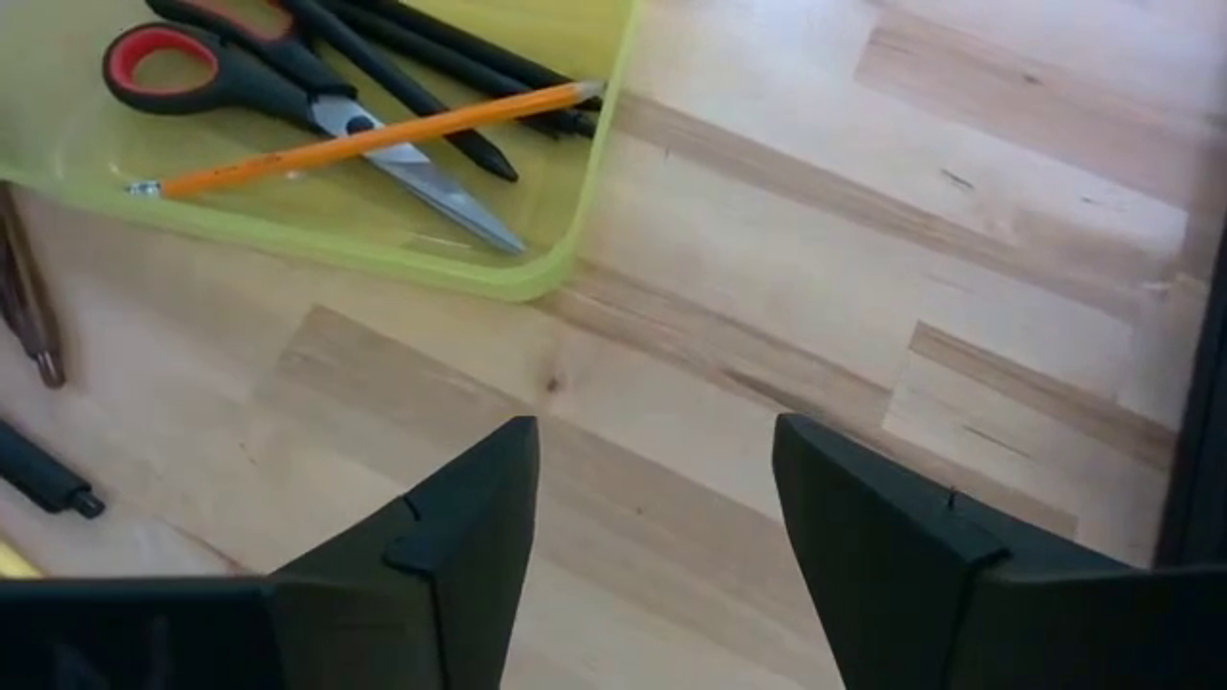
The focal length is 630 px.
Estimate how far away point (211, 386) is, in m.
0.221
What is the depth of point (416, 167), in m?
0.236
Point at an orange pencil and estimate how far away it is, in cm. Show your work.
Position in the image: (560, 96)
Opposite edges: (138, 195), (603, 88)
Size in the image = sqrt((603 - 138)**2 + (195 - 88)**2) = 477 px
Physical size ~ 18.1 cm
Distance = focal length * physical size / size in the image = 630 * 18.1 / 477 = 23.9 cm
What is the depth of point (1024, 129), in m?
0.251
